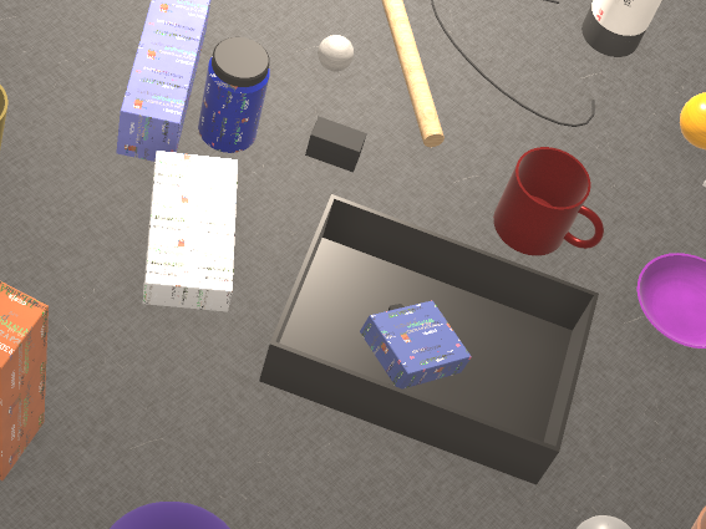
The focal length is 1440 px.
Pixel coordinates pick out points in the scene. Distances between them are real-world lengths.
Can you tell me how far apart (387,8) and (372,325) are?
482 mm

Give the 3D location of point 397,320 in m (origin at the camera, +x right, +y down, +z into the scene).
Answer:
(0.046, 0.057, 1.480)

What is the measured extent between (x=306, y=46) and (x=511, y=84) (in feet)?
0.832

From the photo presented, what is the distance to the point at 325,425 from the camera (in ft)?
4.765

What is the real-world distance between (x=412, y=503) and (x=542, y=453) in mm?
136

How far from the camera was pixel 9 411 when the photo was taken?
126.1 centimetres

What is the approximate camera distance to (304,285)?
60.52 inches

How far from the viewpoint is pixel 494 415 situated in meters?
1.494

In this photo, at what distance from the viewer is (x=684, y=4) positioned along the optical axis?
1905mm

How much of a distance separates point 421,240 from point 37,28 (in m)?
0.521

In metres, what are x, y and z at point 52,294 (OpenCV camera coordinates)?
(-0.306, 0.031, 1.475)

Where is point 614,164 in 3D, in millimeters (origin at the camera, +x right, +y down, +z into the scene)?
(312, -119, 1723)

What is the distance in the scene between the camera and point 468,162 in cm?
168.1

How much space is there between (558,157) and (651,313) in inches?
7.93

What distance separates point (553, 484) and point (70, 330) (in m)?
0.513

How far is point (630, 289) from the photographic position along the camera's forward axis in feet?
5.326

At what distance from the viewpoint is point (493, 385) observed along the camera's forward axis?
4.966 ft

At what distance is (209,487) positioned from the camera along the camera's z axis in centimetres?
139.0
